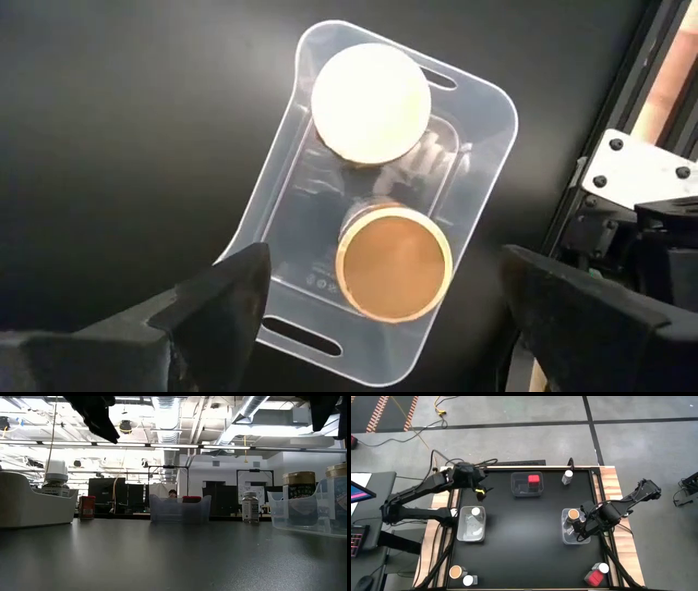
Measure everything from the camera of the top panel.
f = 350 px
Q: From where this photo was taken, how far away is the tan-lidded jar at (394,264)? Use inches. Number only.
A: 7
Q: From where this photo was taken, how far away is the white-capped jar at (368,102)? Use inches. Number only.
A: 6
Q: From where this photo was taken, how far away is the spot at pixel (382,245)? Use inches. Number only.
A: 7
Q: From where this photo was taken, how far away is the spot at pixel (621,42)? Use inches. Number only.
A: 11
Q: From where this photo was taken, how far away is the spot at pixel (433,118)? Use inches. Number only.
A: 11
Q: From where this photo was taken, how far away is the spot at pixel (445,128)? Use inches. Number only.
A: 11
